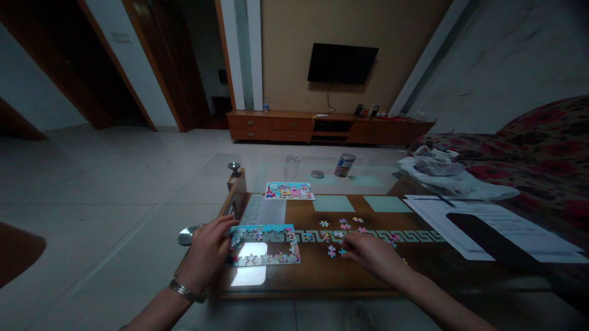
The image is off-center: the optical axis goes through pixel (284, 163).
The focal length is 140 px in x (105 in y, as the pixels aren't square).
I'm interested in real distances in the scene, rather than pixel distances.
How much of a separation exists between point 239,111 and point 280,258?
6.441 feet

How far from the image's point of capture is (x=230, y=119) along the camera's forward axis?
1618mm

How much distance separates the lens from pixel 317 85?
1.658 metres

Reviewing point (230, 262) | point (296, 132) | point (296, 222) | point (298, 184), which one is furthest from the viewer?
point (296, 132)

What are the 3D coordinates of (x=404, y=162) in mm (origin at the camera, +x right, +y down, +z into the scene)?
(562, -8, 674)

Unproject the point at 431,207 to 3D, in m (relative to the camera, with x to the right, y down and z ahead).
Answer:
(0.467, 0.184, 0.456)

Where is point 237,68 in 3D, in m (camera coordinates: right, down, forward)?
(-0.497, -1.324, 1.509)

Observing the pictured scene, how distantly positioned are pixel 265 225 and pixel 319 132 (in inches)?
63.33

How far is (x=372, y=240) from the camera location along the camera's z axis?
26.3 centimetres

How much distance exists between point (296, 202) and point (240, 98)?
5.567 feet

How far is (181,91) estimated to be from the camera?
6.297 ft

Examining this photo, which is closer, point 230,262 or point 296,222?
point 230,262

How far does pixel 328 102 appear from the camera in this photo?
1822mm

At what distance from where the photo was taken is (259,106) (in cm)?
177.1

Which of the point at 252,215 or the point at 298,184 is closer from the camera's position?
the point at 298,184

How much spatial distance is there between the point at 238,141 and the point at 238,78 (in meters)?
0.893

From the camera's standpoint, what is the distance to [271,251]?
0.999 ft

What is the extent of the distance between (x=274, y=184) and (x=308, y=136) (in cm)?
138.1

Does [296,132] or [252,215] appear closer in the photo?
[252,215]

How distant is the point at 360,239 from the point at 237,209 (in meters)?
0.553

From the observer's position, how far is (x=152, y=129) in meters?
1.957

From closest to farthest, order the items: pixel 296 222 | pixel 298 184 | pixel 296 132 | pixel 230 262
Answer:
pixel 230 262
pixel 298 184
pixel 296 222
pixel 296 132

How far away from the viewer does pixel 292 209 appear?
77.7 cm
